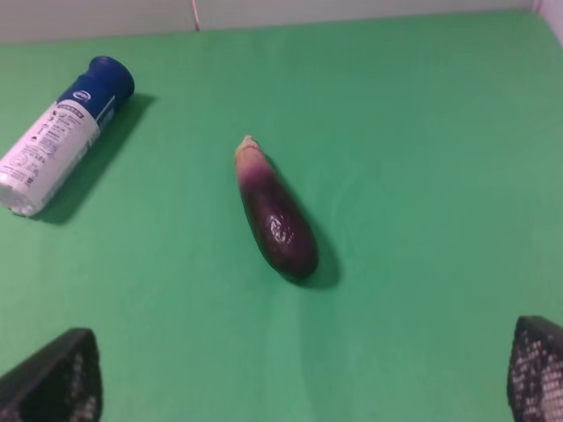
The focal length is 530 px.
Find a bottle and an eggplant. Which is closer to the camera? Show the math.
Bottle: pixel (62, 133), depth ~ 46.0 cm
Eggplant: pixel (275, 211), depth ~ 40.1 cm
Depths: 40.1 < 46.0
Answer: eggplant
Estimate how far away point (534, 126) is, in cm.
50.6
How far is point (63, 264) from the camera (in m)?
0.43
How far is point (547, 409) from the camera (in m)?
0.11
